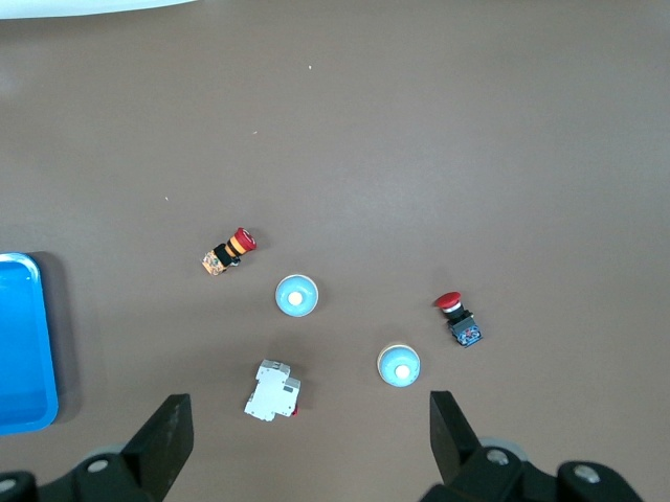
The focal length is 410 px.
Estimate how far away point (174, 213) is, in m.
0.612
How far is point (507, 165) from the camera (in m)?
0.617
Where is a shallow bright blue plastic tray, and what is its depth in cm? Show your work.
Location: (28, 397)
Edges: (28, 257), (28, 431)
Apparent size = 431 - 257 = 174 px
Real size ≈ 25.5 cm
Distance from the camera = focal length * real size / apparent size = 410 * 25.5 / 174 = 60.1 cm
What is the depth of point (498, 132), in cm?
61.5
